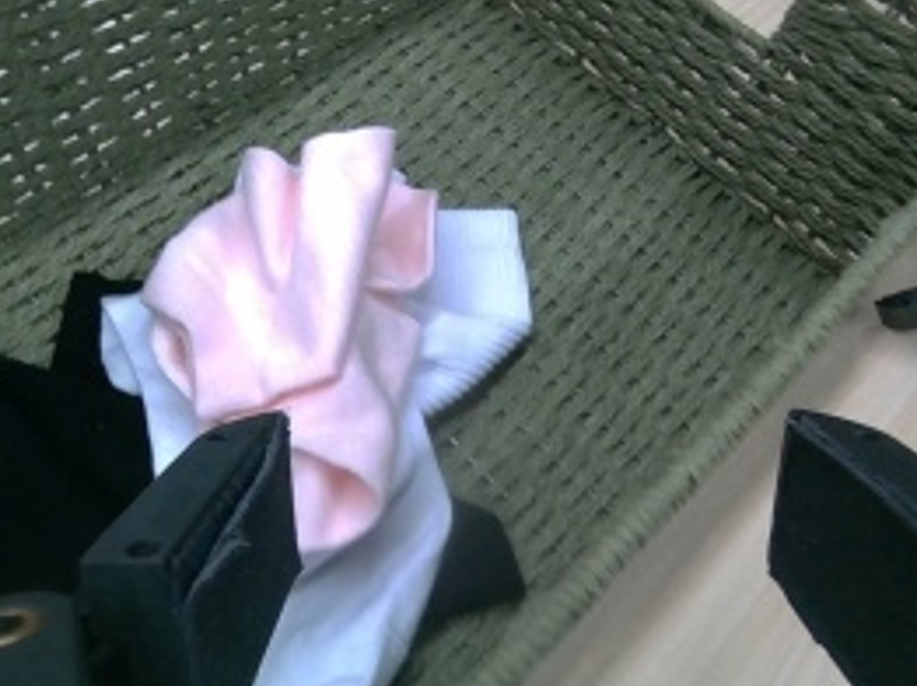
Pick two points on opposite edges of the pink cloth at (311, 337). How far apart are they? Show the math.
True size ≈ 9.7 cm
Edges: (201, 422), (432, 245)
Size in the image = √((432 − 201)² + (422 − 245)²) = 291 px
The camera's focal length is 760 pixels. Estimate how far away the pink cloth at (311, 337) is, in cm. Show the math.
Distance from the camera = focal length × true size ÷ size in the image = 760 × 9.7 ÷ 291 = 25.3 cm
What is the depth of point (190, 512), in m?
0.075
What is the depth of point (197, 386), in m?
0.224
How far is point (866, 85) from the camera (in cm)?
27.9
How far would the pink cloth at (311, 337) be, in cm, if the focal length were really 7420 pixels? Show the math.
Distance from the camera = focal length × true size ÷ size in the image = 7420 × 9.7 ÷ 291 = 247.3 cm
